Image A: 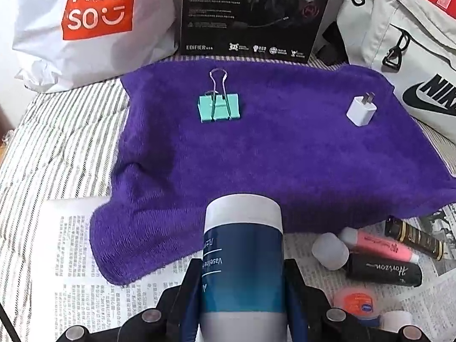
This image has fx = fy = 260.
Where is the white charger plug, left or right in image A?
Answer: right
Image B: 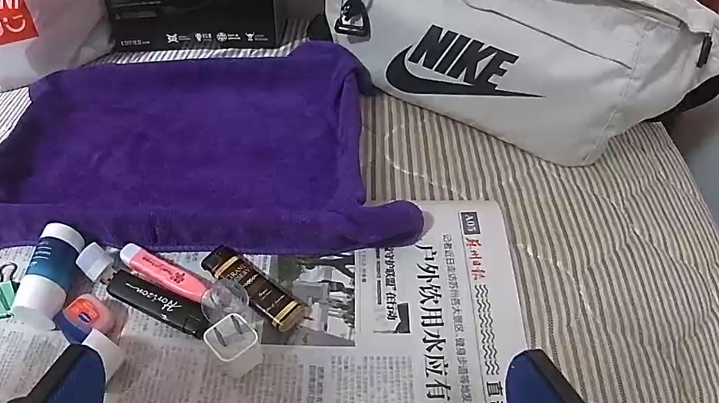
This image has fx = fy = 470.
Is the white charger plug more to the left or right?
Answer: left
